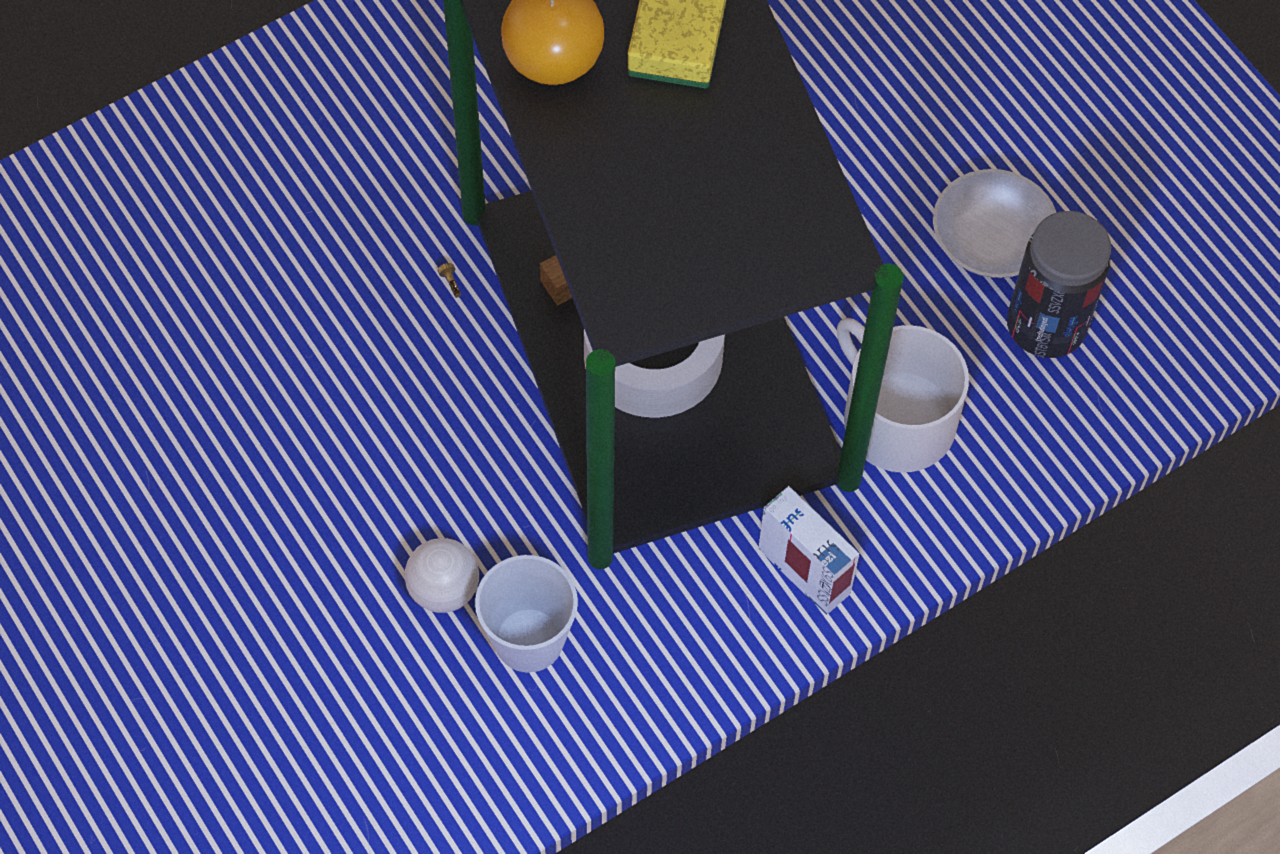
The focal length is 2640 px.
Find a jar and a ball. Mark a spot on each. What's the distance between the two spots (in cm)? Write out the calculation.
Jar: pixel (1059, 284), depth ≈ 203.8 cm
Ball: pixel (442, 575), depth ≈ 199.0 cm
Gap in the image plane ≈ 52.2 cm
Depth gap = 203.8 - 199.0 = 4.8 cm
Distance = √(gap in the image plane² + depth gap²) = √(52.2² + 4.8²) = 52.4 cm
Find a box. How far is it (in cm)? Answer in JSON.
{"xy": [808, 550], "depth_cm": 197.7}
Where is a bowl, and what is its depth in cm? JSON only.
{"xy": [989, 220], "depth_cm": 219.3}
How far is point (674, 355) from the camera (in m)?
2.122
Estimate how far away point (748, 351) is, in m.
2.125
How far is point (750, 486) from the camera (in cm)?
207.1
